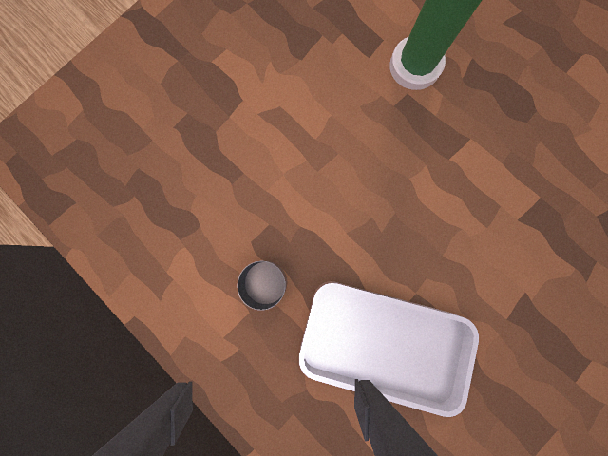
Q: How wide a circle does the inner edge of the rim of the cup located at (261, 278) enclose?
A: 6.9 centimetres
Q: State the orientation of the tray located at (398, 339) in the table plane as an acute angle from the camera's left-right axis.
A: 15 degrees
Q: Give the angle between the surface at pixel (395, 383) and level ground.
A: 0 degrees
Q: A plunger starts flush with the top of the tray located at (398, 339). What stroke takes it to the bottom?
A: 2.7 centimetres
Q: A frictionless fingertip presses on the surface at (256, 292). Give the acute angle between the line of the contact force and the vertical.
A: 0 degrees
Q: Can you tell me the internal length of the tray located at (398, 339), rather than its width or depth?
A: 23.6 centimetres
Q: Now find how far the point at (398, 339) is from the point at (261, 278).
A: 23.7 centimetres
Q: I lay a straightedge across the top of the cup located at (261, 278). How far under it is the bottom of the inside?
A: 4.2 centimetres
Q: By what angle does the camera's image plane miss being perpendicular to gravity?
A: 6 degrees
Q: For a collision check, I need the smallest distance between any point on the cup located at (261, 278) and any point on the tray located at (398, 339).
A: 4.5 centimetres
